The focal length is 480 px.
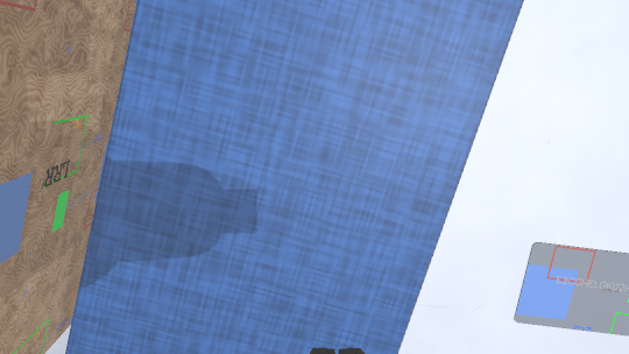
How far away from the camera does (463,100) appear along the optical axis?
0.280 metres

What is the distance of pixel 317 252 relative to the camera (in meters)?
0.297

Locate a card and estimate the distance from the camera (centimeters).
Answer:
(591, 289), 30.6 centimeters

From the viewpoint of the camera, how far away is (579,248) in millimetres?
300

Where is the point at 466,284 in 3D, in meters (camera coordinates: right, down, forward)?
(0.094, 0.067, 0.304)

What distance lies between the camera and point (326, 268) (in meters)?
0.300

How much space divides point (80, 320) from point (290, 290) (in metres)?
0.135

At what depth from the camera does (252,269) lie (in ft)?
0.980

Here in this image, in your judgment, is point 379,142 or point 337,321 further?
point 337,321

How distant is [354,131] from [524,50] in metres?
0.103

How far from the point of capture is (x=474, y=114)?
282 millimetres

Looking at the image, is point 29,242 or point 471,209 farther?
point 29,242

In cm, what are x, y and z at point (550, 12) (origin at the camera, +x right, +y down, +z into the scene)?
(12.9, -9.0, 27.0)

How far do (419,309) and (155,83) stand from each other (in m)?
0.210

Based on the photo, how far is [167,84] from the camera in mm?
272

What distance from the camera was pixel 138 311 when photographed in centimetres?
30.3

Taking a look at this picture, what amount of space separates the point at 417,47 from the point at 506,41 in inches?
1.93
